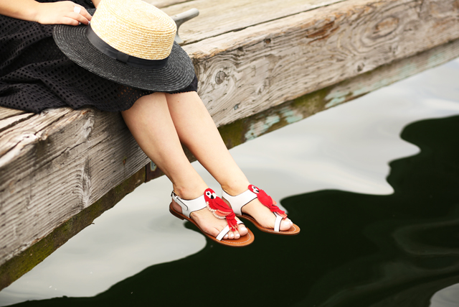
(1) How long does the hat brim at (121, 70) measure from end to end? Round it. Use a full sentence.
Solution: Judging from the image, the hat brim at (121, 70) is about 0.3 m long.
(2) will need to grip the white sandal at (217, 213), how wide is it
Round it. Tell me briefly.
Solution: For the white sandal at (217, 213), the width is 0.1 m.
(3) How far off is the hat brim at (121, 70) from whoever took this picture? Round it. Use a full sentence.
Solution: The camera depth at the hat brim at (121, 70) is 1.5 m.
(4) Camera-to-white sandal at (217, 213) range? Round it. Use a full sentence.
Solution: From where the picture was taken, the white sandal at (217, 213) is about 1.6 m away.
